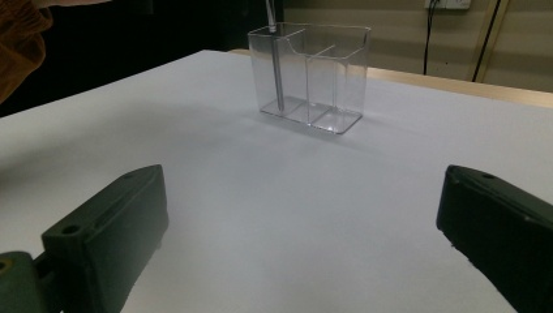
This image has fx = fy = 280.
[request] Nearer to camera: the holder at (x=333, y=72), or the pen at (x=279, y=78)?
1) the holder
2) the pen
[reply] 1)
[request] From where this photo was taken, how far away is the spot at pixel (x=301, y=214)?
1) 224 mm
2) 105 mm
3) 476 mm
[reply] 1)
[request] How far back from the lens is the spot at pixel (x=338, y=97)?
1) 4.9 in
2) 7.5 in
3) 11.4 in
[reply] 3)
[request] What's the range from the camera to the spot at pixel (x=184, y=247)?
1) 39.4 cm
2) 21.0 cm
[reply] 2)
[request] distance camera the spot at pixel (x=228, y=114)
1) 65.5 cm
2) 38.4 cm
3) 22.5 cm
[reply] 2)
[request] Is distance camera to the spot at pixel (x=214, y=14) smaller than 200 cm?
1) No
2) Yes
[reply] 2)
